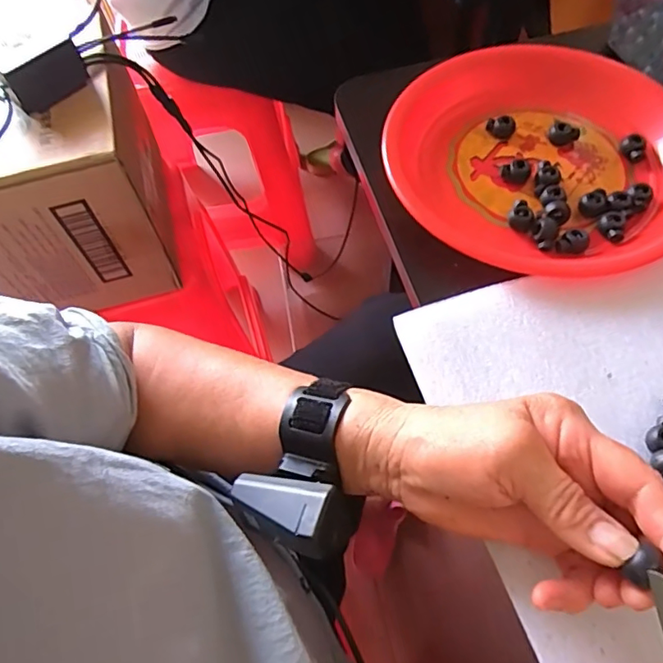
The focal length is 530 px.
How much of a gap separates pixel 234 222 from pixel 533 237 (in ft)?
2.717

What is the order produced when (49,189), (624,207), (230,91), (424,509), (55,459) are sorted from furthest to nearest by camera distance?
(230,91)
(49,189)
(624,207)
(424,509)
(55,459)

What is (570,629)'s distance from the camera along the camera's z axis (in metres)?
0.259

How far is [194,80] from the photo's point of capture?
87.1 cm

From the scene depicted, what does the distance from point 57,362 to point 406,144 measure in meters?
0.292

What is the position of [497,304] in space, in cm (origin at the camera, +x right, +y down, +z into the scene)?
(10.8, -1.8, 34.9)

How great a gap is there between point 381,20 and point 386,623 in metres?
1.015

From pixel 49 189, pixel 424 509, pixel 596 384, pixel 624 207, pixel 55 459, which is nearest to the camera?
pixel 55 459

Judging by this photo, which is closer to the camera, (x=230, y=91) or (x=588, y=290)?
(x=588, y=290)

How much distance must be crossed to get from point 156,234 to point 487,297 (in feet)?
1.327

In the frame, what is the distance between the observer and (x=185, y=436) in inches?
13.14

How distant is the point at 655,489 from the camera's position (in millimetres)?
224

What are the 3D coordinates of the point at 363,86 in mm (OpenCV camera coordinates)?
(28, -215, 473)

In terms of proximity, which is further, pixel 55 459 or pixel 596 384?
pixel 596 384

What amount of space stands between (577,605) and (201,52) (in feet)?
2.863

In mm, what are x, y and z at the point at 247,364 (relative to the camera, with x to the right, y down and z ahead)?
(-55, 22, 346)

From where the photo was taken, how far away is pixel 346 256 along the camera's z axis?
1.207m

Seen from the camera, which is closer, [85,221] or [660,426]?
[660,426]

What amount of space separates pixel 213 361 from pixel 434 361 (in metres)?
0.143

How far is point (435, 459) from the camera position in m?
0.253

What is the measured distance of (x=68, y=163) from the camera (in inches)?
19.98

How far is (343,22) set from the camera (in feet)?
2.818

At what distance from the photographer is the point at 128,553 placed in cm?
22.6
